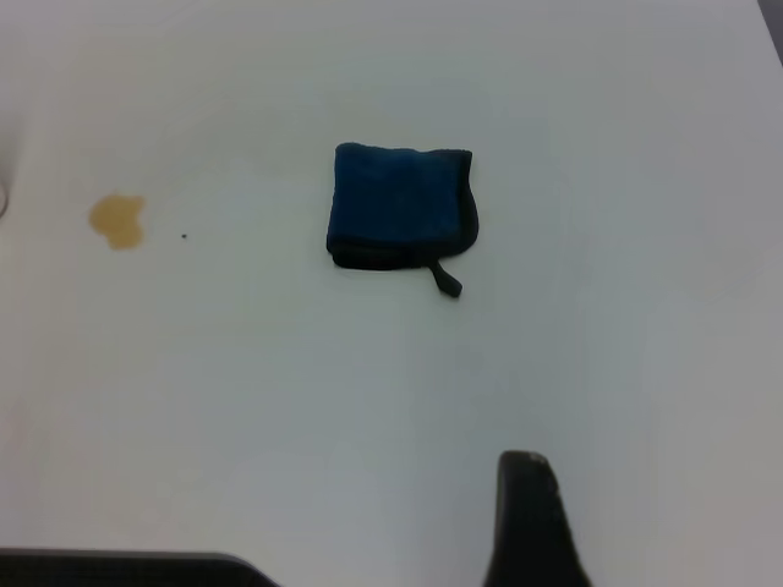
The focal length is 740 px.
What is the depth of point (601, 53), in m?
0.699
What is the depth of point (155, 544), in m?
0.462
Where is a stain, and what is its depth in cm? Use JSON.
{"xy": [118, 220], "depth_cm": 59.8}
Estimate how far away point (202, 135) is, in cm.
64.8
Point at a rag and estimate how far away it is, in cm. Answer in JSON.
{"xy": [398, 202], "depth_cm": 58.6}
